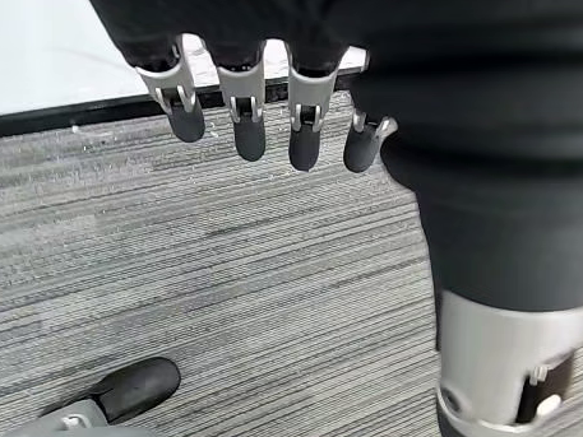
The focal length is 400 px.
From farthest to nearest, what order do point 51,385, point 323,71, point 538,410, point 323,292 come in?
1. point 323,292
2. point 51,385
3. point 323,71
4. point 538,410

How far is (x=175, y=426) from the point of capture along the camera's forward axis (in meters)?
0.53

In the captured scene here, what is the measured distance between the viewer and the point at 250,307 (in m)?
0.60

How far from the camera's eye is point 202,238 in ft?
1.99

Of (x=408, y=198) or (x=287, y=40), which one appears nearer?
(x=287, y=40)

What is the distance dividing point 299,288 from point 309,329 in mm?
67

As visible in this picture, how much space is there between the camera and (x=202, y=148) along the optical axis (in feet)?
2.10

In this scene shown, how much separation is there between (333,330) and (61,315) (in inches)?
15.68

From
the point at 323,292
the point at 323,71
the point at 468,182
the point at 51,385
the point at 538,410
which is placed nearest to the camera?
the point at 468,182

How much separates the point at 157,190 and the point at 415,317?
0.47m

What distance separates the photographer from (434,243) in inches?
3.17

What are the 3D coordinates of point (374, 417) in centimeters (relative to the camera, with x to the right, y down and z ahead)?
(13.5, 32.1, 62.3)

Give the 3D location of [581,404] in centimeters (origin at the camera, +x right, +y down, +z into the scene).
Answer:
(55.0, 35.5, 75.1)

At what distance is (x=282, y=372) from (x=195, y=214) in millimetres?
277

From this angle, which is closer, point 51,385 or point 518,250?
point 518,250

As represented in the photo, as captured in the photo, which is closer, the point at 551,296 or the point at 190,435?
the point at 551,296

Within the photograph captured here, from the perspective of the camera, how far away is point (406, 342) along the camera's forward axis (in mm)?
670

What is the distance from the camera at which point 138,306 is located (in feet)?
1.83

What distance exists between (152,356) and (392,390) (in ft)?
1.27

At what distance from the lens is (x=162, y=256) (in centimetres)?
58.4

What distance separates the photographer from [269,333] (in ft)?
1.98

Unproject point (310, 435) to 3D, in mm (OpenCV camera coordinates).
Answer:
(30, 333, 586)

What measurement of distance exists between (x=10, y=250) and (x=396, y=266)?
58.2cm
